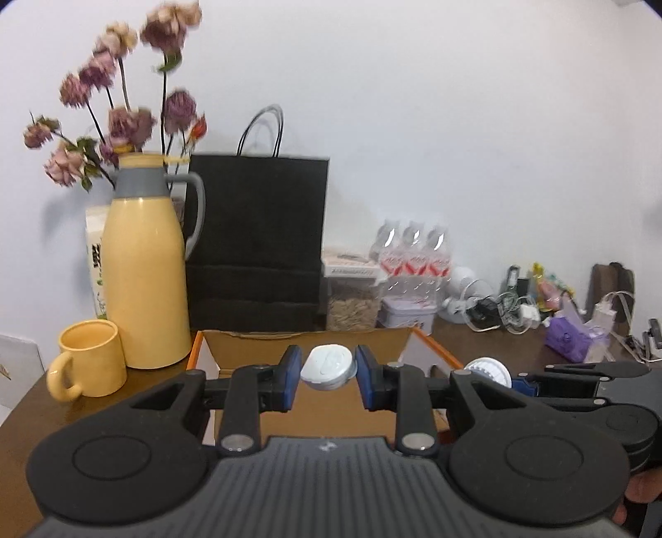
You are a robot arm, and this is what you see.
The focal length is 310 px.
The estimated depth of the spot at pixel (x=91, y=255) from the camera is 16.0 inches.
Between the spot at pixel (x=131, y=292) and the spot at pixel (x=457, y=31), the one that lies farther from the camera is the spot at pixel (x=457, y=31).
The image puts the spot at pixel (x=246, y=386) at a depth of 3.4 inches.
The estimated depth of the spot at pixel (x=140, y=131) from the camera is 14.4 inches.
When the spot at pixel (x=572, y=215) and the spot at pixel (x=237, y=92) are compared by camera distance, the farther is the spot at pixel (x=572, y=215).
Measured in 3D, the distance from the spot at pixel (x=131, y=292) to the spot at pixel (x=91, y=255) is 5.9 inches.
